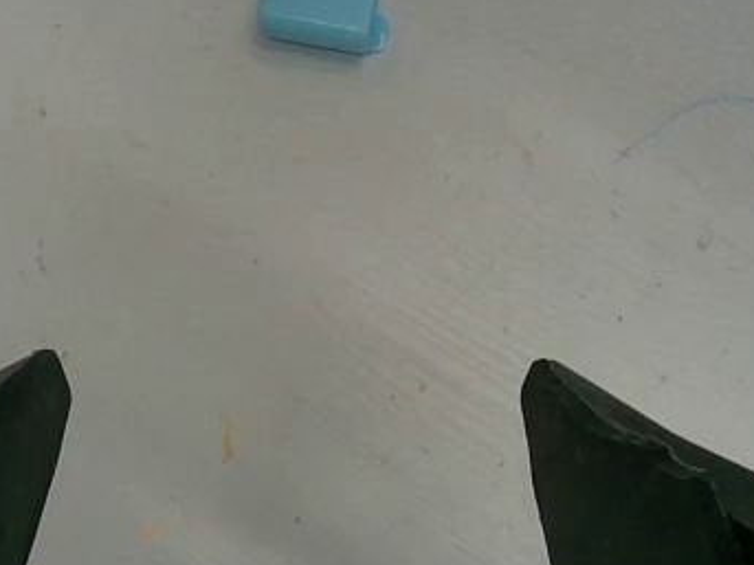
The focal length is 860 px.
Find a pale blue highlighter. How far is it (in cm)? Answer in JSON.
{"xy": [306, 7], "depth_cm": 29.5}
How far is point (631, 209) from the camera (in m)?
0.293
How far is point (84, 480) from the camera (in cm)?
28.3
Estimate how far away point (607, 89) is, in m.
0.302
